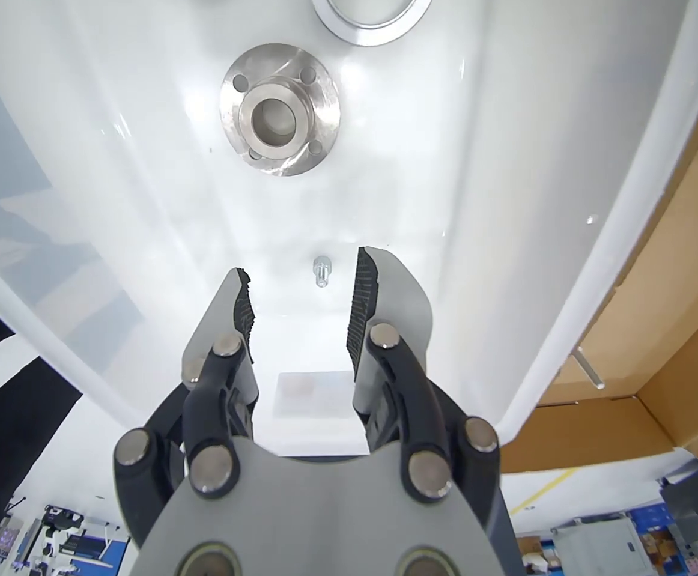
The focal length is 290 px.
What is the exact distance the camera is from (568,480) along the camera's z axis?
3.031 meters

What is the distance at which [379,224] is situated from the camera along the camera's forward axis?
17.7cm

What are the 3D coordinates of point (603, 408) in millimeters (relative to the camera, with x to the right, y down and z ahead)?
(281, 134, 328)

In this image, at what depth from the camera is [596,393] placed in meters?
0.328

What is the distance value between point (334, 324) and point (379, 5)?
196 mm

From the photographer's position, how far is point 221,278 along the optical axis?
202 millimetres

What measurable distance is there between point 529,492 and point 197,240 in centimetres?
438.2

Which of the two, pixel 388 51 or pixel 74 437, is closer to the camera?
pixel 388 51

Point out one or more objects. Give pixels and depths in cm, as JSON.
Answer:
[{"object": "steel flange", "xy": [280, 110], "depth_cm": 11.8}, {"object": "small bolt", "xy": [320, 271], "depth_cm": 19.2}]

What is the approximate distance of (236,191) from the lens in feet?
0.520

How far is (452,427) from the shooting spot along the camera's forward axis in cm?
7.6

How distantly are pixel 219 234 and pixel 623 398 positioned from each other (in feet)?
1.493

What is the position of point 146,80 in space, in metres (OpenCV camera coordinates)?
(-0.095, -0.097, 0.119)

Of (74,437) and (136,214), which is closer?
(136,214)

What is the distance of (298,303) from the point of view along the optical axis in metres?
0.222

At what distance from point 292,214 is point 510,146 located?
4.88 inches

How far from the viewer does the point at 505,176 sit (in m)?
0.160
